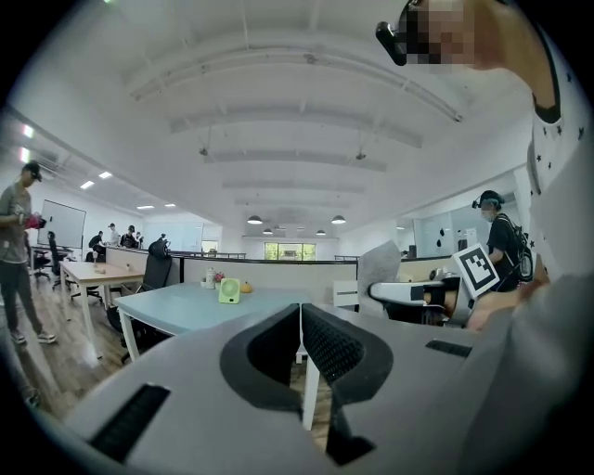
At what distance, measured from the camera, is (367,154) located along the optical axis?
315.3 centimetres

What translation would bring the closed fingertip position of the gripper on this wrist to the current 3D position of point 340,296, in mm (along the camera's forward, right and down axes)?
(1044, 369, 485)

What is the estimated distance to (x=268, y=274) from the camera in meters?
1.258

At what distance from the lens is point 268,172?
4.151 metres

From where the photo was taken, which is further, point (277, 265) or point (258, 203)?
point (258, 203)

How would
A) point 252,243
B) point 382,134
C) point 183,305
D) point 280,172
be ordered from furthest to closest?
point 252,243, point 280,172, point 382,134, point 183,305

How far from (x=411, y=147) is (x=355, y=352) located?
422.5cm

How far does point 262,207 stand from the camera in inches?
243.13

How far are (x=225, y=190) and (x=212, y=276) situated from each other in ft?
15.377

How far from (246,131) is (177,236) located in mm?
5057

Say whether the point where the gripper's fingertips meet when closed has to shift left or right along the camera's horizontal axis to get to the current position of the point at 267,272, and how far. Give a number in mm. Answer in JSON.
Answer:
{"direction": "left", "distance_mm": 283}

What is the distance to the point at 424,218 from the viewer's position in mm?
3904

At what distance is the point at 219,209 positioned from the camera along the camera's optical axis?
463.3 cm

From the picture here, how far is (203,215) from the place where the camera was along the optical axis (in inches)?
152.99

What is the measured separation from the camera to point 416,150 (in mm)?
2519

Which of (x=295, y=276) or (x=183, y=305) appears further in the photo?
(x=295, y=276)

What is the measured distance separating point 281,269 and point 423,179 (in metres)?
3.878

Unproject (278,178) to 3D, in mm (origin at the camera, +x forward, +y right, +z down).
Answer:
(4511, -626, -1930)

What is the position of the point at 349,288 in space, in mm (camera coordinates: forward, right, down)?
(1166, 464, 478)

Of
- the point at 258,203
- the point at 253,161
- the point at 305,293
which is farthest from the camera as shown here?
the point at 258,203

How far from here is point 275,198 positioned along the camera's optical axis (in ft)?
18.588

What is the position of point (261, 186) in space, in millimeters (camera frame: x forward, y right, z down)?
(4659, -1261, -1704)

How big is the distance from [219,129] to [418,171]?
4.778m

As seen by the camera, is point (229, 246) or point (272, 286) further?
point (229, 246)

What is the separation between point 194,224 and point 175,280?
5038 millimetres

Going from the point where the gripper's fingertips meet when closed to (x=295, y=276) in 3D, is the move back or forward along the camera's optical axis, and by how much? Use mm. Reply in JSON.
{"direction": "forward", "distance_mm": 1158}

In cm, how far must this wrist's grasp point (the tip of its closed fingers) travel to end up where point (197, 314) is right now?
77.1
